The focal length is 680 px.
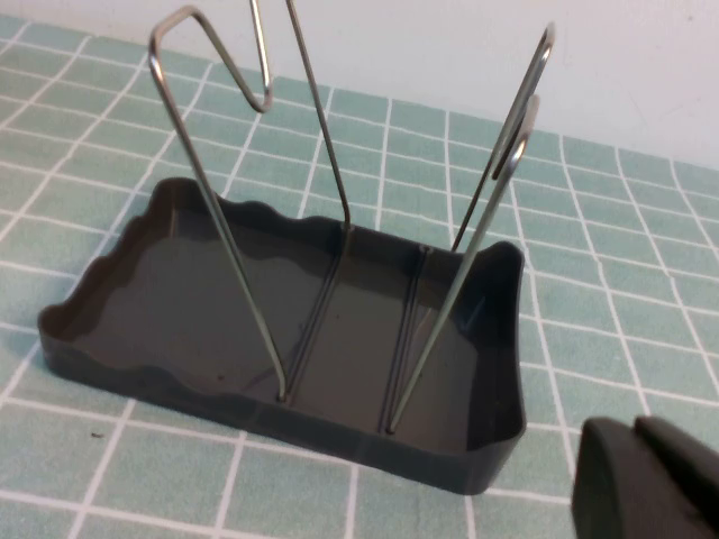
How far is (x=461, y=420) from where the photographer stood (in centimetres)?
37.2

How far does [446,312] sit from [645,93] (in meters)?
0.501

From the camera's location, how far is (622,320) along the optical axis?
0.480 m

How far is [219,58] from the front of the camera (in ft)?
2.139

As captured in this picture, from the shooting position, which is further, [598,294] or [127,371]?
[598,294]

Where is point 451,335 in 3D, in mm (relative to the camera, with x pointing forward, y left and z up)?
(424, -58, -32)

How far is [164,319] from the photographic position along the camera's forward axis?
0.385 metres

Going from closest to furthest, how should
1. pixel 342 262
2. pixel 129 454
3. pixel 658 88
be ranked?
pixel 129 454 → pixel 342 262 → pixel 658 88

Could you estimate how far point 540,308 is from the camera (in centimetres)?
47.2

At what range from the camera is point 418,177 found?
22.36 inches

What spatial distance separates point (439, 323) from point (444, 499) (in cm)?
10.2

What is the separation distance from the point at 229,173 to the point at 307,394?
22.0cm

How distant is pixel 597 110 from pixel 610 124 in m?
0.023

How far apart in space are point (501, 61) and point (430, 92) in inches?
2.82

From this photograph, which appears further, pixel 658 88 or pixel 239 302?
pixel 658 88

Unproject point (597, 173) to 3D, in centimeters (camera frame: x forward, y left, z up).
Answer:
(65.2, -22.8, 10.6)

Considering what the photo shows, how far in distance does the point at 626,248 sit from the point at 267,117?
1.052ft

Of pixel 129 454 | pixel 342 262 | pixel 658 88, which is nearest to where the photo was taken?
pixel 129 454

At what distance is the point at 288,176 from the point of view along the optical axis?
531 millimetres

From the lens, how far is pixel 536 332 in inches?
17.69

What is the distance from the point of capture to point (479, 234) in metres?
0.248

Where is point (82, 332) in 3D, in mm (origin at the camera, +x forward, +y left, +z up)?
(362, 145, -26)

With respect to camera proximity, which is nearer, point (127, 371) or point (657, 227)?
point (127, 371)
